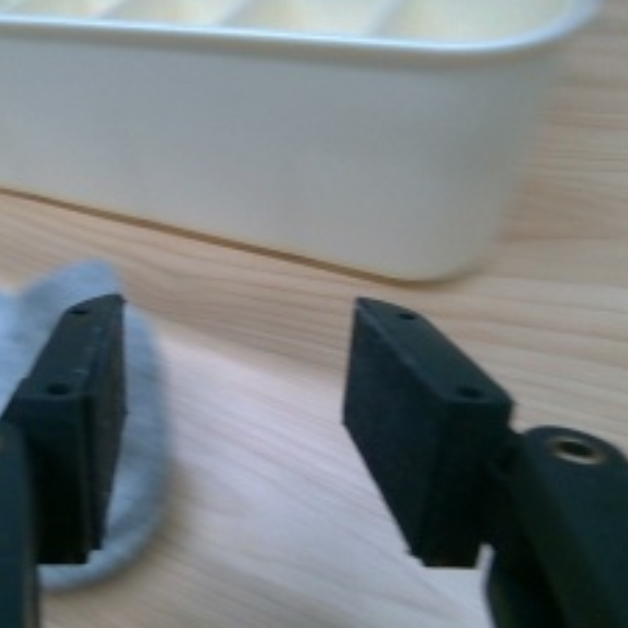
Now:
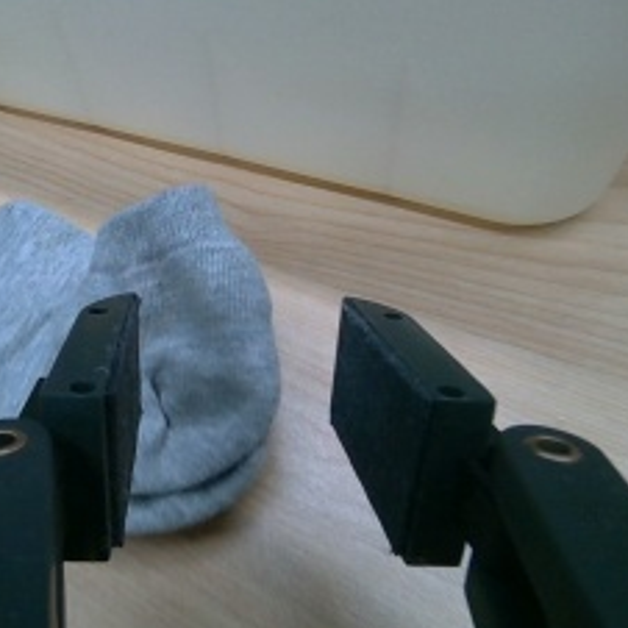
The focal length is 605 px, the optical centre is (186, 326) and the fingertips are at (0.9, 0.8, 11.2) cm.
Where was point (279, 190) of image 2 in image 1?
[199, 252]
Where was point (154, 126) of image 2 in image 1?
[85, 194]
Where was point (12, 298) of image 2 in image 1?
out of view
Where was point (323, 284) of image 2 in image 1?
[237, 343]
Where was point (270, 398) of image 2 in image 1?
[163, 458]
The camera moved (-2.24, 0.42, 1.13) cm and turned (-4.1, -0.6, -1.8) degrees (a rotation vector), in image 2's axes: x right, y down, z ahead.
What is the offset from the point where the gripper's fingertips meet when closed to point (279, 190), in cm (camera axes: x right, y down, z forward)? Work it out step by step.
Match in image 1: (199, 252)
Lens distortion: small
With the camera's turn undone = (199, 252) rotated by (4.1, 0.6, 1.8) degrees = (209, 208)
Disparity in x = 209 - 279 = -70 px
Pixels from centre = 209 - 186 = 23 px
Depth = (focal length * move right - pixels from centre * move ahead) / disparity = (605 * (-2.24) - 23 * 1.13) / (-70) = (-1355.2 - 25.99) / (-70) = -1381.19 / (-70) = 19.7 cm
Right of the camera = (x - centre x) * depth / focal length = (279 - 186) * 19.7 / 605 = 3.0 cm
Down from the camera = (y - centre y) * depth / focal length = (190 - 326) * 19.7 / 605 = -4.4 cm
Offset = (right, down, depth) - fingertips = (3.0, -4.4, 19.7) - (0.9, 0.8, 11.2) = (2.1, -5.2, 8.5) cm
Would closing now pinch that exact spot? no
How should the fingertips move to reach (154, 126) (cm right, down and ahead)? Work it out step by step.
Match in image 1: (85, 194)
Lens distortion: small
With the camera's turn undone = (85, 194) rotated by (4.1, 0.6, 1.8) degrees = (95, 145)
Disparity in x = 95 - 154 = -59 px
Pixels from centre = 95 - 186 = -91 px
Depth = (focal length * move right - pixels from centre * move ahead) / disparity = (605 * (-2.24) - (-91) * 1.13) / (-59) = (-1355.2 - (-102.83)) / (-59) = -1252.37 / (-59) = 21.2 cm
Right of the camera = (x - centre x) * depth / focal length = (154 - 186) * 21.2 / 605 = -1.1 cm
Down from the camera = (y - centre y) * depth / focal length = (126 - 326) * 21.2 / 605 = -7.0 cm
Offset = (right, down, depth) - fingertips = (-1.1, -7.0, 21.2) - (0.9, 0.8, 11.2) = (-2.0, -7.8, 10.0) cm
Would closing now pinch that exact spot? no
